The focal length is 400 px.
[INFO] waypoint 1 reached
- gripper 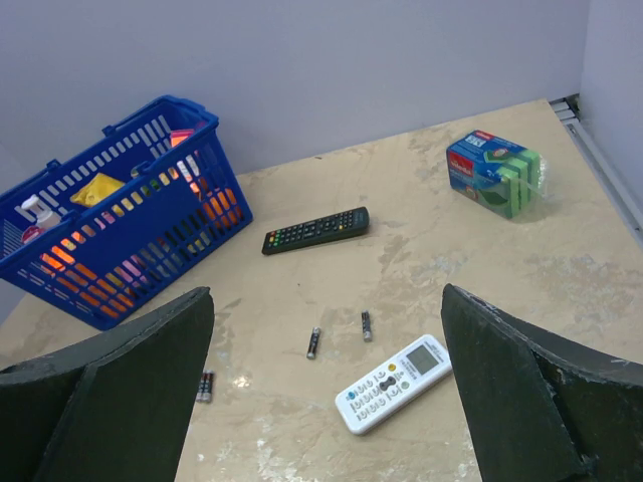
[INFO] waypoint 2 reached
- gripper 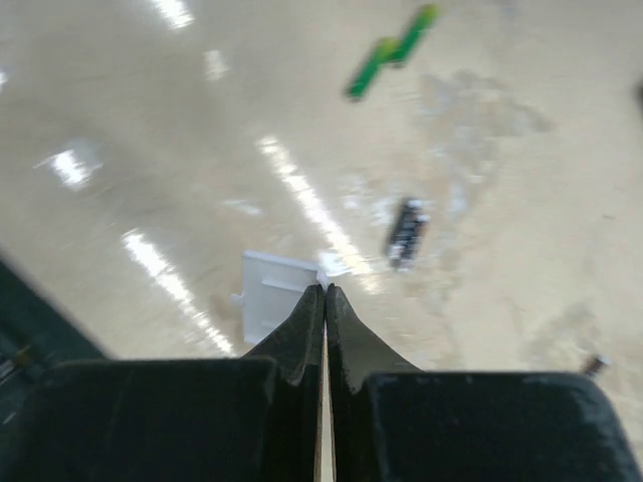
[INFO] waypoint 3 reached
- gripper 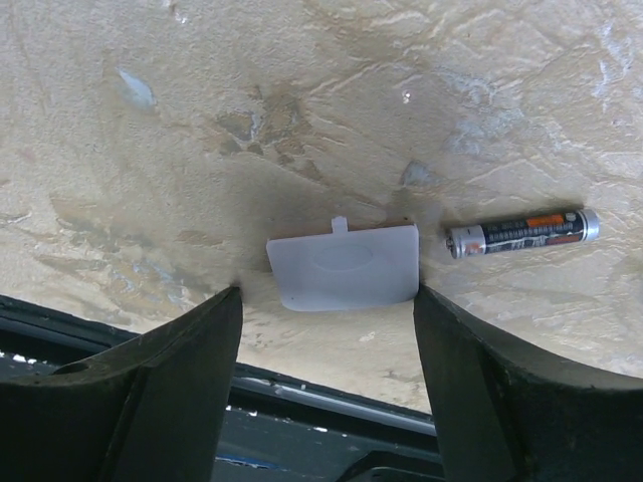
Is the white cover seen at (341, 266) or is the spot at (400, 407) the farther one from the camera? The spot at (400, 407).
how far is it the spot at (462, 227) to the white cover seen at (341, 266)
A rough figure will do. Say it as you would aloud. Four centimetres.
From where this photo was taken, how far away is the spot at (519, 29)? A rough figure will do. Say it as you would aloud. Nine centimetres.
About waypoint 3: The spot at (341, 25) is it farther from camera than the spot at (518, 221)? No.
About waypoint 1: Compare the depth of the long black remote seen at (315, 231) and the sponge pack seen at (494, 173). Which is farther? The long black remote.
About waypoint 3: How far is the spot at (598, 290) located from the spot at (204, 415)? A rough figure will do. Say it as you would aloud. Fifteen centimetres.
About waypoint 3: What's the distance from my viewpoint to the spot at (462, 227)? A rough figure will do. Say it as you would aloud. Thirteen centimetres.
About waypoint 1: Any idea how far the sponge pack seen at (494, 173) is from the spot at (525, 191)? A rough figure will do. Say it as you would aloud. Five centimetres.
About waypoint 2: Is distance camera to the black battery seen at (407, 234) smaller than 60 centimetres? Yes.
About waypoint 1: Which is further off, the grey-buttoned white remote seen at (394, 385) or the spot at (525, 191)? The spot at (525, 191).
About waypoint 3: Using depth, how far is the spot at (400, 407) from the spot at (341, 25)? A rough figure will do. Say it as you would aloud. Twenty centimetres.
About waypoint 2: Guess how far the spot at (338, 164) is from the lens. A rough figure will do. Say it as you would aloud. Twenty-six centimetres.
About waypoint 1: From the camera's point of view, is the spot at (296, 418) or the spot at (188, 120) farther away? The spot at (188, 120).
